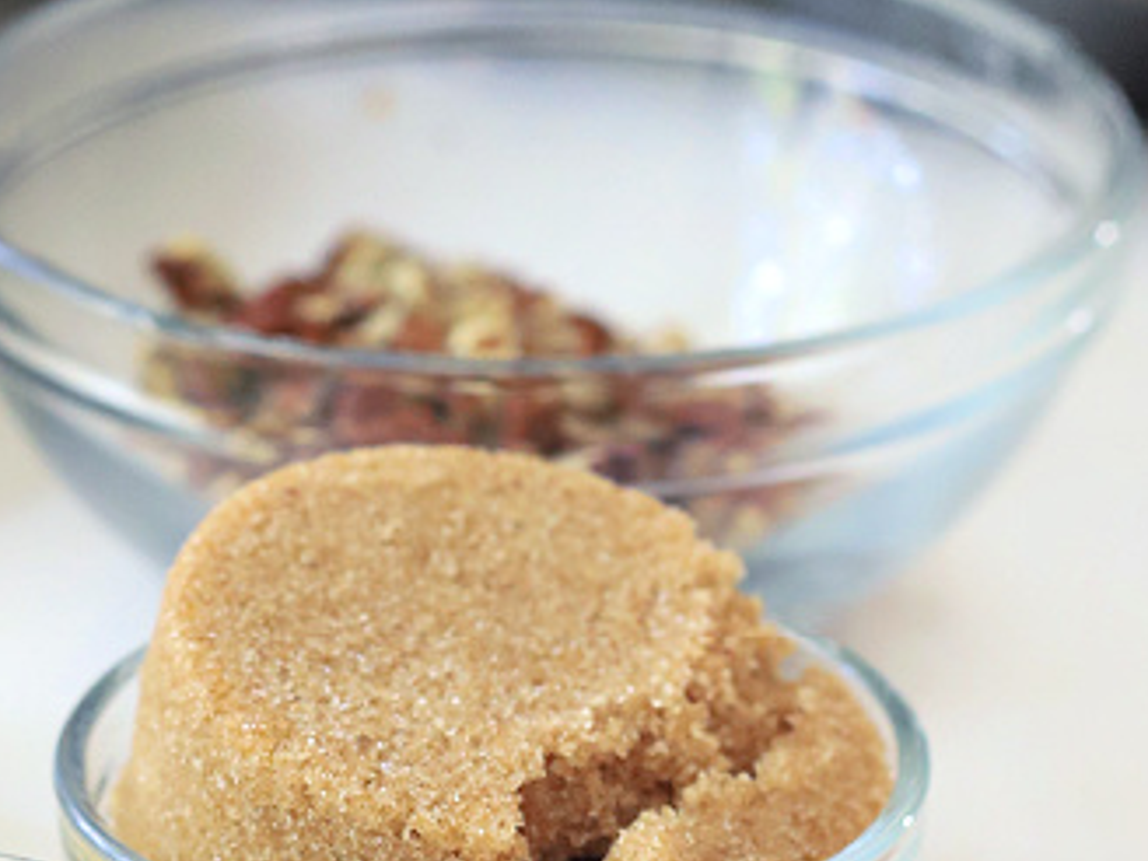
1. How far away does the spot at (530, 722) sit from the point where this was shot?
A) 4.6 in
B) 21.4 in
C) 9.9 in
B
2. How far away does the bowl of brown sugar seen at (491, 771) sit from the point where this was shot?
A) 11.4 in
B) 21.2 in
B
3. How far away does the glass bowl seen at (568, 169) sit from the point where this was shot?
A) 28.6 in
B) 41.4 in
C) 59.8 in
A
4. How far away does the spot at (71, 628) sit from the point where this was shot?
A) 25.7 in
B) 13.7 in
A
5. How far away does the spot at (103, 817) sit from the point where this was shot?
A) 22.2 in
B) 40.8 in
A
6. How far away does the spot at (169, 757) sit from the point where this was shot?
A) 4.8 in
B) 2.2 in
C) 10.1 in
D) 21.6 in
D
